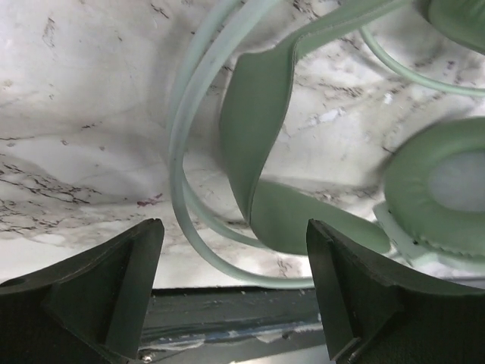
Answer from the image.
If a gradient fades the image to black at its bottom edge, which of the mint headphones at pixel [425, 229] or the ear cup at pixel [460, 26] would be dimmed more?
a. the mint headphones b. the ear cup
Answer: a
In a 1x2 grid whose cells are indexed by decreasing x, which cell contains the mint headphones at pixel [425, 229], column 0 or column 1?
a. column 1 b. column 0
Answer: b
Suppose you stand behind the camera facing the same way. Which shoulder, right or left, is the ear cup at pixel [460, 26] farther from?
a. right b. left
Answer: b
